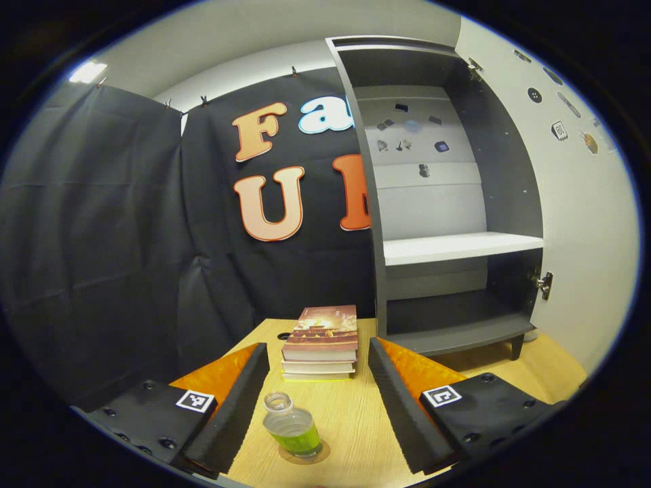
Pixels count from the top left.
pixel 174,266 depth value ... 753 mm
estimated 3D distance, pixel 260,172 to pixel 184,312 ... 749 mm
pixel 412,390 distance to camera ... 75 mm
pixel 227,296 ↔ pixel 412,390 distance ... 981 mm
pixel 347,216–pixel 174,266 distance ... 744 mm
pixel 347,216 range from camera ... 747 mm
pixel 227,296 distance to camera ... 900 mm
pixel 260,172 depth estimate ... 818 mm
